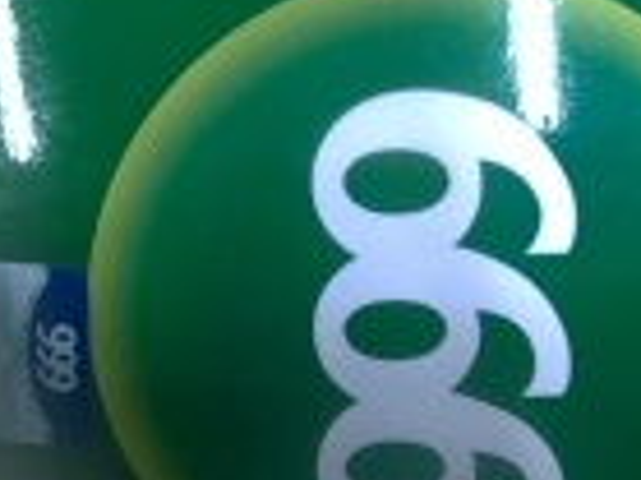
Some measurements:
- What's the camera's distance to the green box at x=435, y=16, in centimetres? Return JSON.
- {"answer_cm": 7.2}
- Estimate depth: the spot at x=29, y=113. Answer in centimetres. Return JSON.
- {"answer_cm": 7.6}
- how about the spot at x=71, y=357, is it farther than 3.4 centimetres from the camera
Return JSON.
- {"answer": true}
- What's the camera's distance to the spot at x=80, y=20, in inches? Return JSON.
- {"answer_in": 2.9}
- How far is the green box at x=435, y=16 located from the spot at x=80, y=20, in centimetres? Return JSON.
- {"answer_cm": 2.6}
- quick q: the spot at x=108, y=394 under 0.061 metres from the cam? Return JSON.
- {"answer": false}
